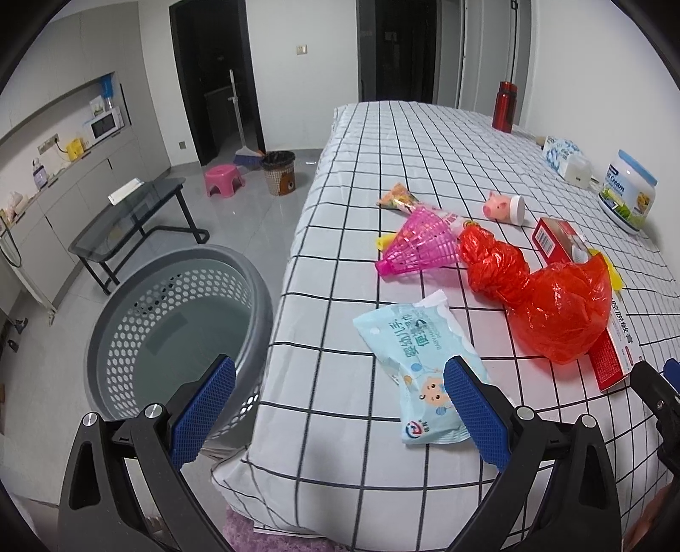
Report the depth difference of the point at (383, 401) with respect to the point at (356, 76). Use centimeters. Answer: -147.0 centimeters
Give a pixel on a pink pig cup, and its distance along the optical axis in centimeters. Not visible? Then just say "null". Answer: (503, 207), 26.9 centimeters
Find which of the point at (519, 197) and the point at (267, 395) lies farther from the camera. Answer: the point at (519, 197)
